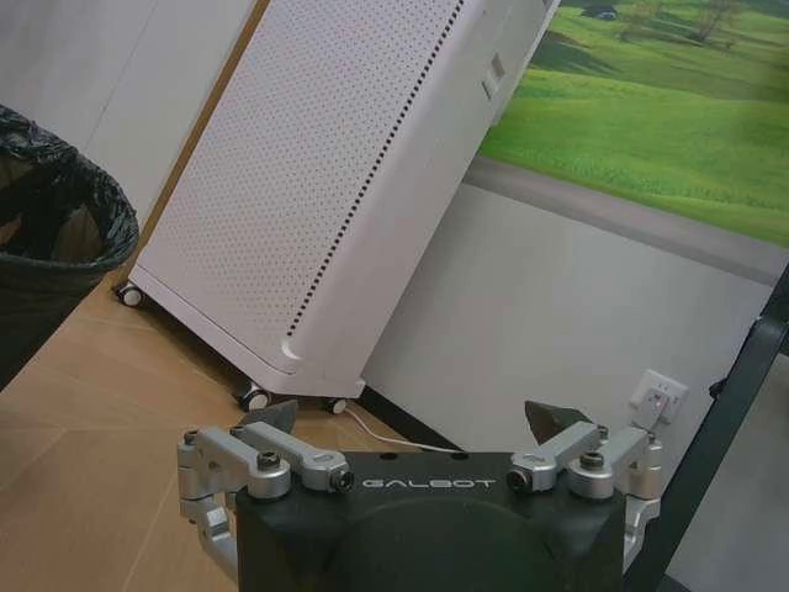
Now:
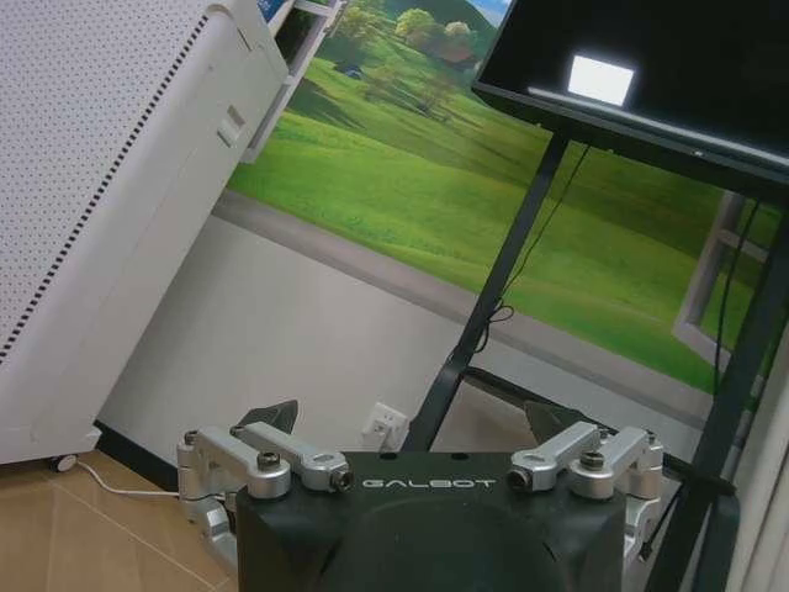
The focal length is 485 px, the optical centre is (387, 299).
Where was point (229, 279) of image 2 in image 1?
[475, 242]
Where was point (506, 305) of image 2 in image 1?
out of view
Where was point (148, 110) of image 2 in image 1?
[430, 60]
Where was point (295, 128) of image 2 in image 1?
[539, 84]
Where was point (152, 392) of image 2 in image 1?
[401, 352]
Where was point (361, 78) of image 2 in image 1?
[616, 18]
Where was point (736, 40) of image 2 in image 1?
out of view
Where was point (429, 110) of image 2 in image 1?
[706, 38]
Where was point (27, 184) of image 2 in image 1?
[324, 144]
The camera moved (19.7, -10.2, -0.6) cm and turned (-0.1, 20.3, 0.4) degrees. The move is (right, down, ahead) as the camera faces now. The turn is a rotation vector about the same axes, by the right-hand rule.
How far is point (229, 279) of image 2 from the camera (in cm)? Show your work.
Same point in image 1: (475, 242)
Lens distortion: small
Without the rotation = (475, 242) rotated by (0.1, -20.3, -0.4) degrees = (301, 241)
Disparity in x = 301 − 229 = 72 px
Pixels from centre = 301 − 387 = -86 px
Depth = (focal length × move right − pixels from centre × move ahead) ÷ disparity = (485 × 19.7 − (-86) × (-0.6)) ÷ 72 = (9554.5 − 51.6) ÷ 72 = 9502.9 ÷ 72 = 132.0 cm
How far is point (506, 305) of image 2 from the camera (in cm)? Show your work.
Same point in image 1: out of view, so can't triangulate
Depth ≈ 119.2 cm
